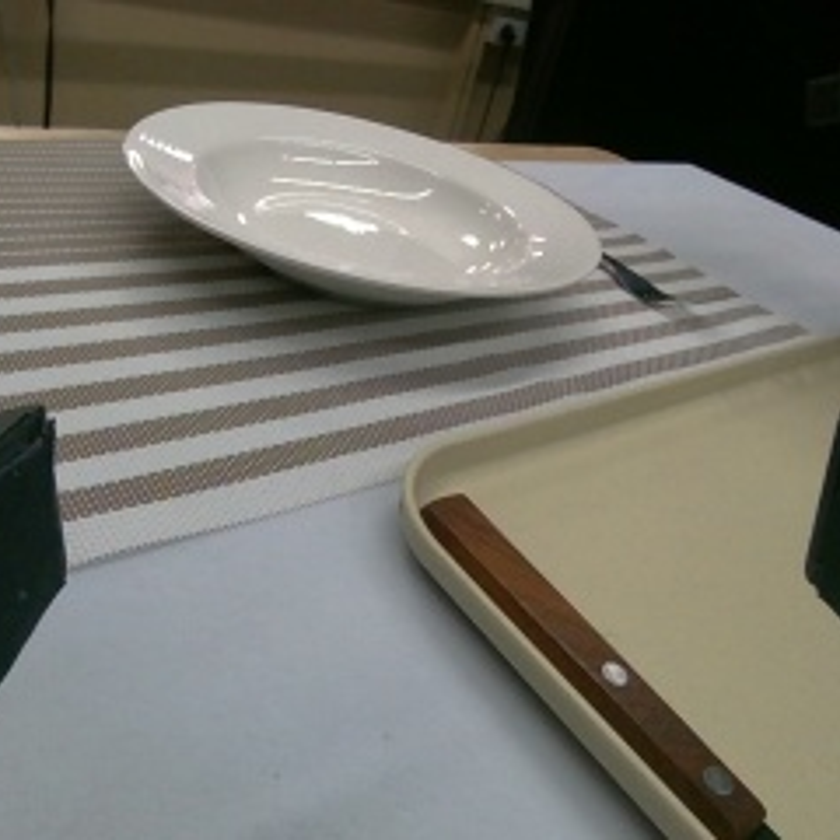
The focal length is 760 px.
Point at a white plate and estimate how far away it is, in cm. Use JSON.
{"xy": [365, 208], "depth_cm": 39.4}
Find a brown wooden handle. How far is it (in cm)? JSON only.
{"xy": [495, 565], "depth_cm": 18.7}
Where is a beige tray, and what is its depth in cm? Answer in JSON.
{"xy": [649, 488], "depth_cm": 25.0}
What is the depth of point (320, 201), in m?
0.386
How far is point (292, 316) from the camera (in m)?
0.296
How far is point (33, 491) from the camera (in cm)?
8.5
